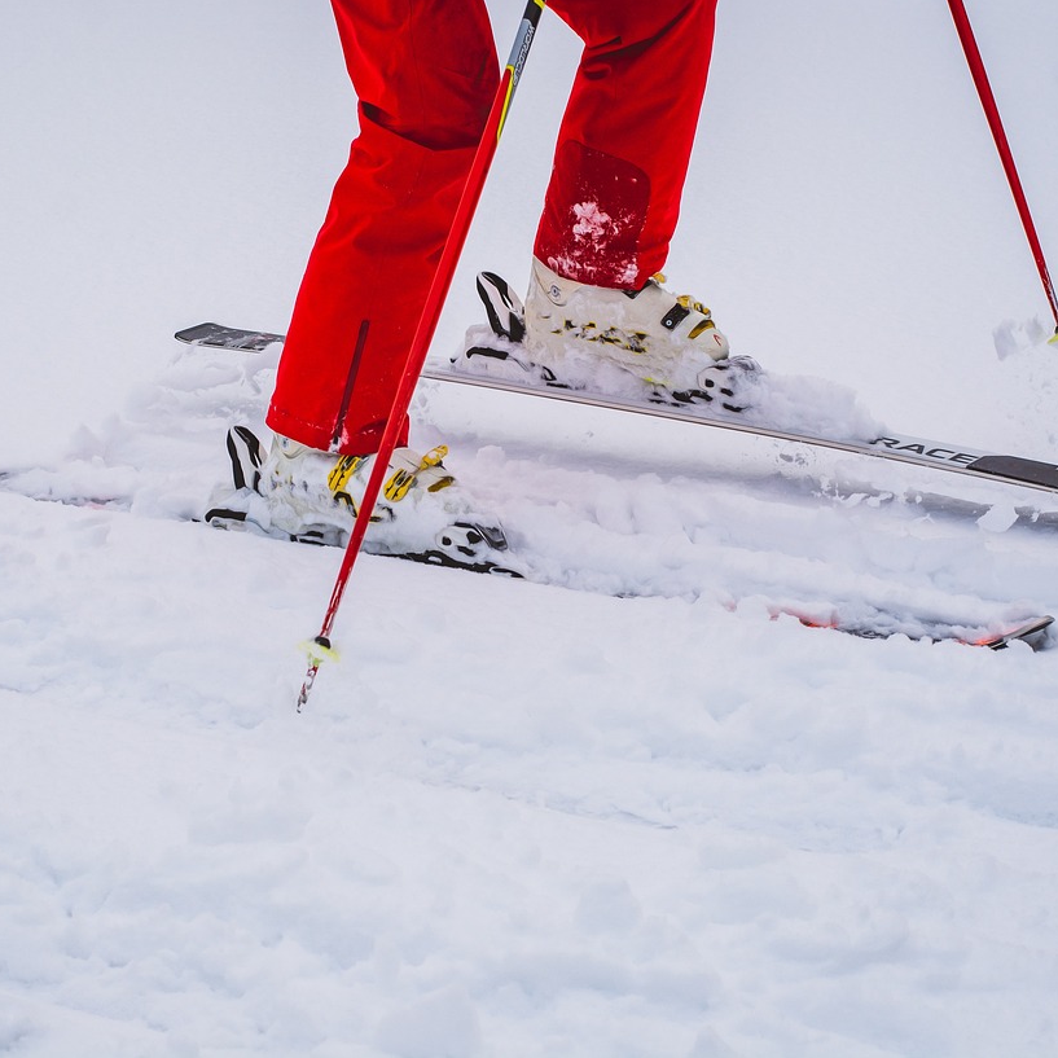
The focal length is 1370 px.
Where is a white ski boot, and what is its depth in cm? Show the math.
Location: (337, 497)
Edge pixels: (235, 474), (506, 538)
Span in pixels = √((506 − 235)² + (538 − 474)²) = 278 px
True span ≈ 39.7 cm
Depth = focal length × true span ÷ span in pixels = 1370 × 39.7 ÷ 278 = 195.6 cm
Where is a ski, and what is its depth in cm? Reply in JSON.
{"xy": [777, 610], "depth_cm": 180.7}
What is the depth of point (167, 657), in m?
1.67
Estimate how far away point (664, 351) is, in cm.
230.3
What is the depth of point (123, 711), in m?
1.59
